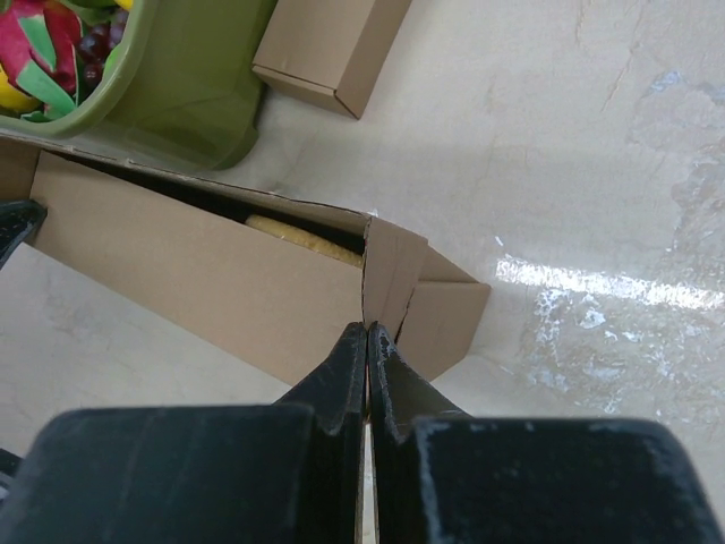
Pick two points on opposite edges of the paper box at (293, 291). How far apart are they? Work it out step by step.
Actual size: about 29.5 cm
Endpoints: (35, 239), (474, 328)
Apparent size = sqrt((474 - 35)^2 + (328 - 239)^2) = 448 px
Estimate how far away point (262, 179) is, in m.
0.434
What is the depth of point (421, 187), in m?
0.375
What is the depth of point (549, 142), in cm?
34.1
